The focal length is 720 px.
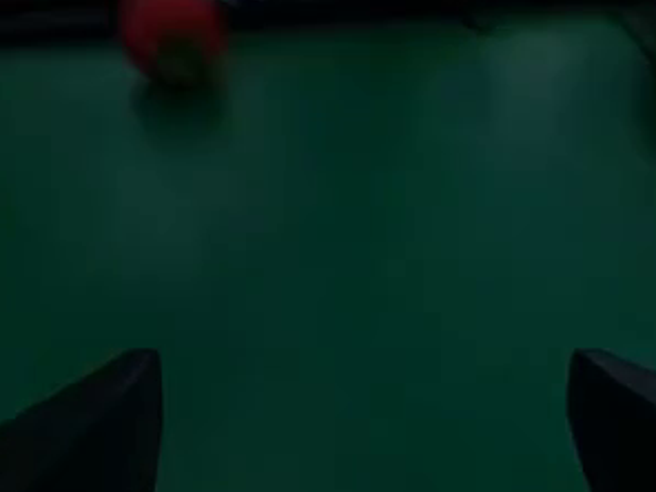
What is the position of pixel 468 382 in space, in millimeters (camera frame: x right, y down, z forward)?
(64, 62, 332)

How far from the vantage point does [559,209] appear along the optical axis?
16.49 inches

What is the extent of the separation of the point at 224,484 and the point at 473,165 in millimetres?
249

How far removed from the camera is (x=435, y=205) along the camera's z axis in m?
0.418

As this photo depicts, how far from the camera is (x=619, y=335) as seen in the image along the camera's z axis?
13.91 inches

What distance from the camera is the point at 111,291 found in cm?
36.5

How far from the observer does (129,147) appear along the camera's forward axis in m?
0.451

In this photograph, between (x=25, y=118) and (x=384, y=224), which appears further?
(x=25, y=118)

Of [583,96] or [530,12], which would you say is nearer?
[583,96]

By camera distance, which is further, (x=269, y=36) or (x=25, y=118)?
(x=269, y=36)

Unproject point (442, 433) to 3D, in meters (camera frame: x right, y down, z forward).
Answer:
(0.049, 0.081, 0.312)

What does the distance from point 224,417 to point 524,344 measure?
0.146 m

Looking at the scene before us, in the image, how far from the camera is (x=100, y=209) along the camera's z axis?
0.409m

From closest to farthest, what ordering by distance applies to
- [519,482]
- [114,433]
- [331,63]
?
1. [114,433]
2. [519,482]
3. [331,63]

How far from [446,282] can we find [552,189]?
4.09 inches

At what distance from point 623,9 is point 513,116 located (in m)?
0.192

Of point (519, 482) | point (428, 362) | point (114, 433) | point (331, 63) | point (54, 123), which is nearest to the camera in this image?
point (114, 433)

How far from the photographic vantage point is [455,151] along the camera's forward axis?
0.454 m

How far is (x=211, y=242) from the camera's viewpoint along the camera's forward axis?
0.392 m

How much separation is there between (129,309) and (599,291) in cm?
23.9

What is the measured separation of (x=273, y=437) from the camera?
1.012 feet

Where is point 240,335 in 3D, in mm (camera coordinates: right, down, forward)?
(-42, 43, 347)
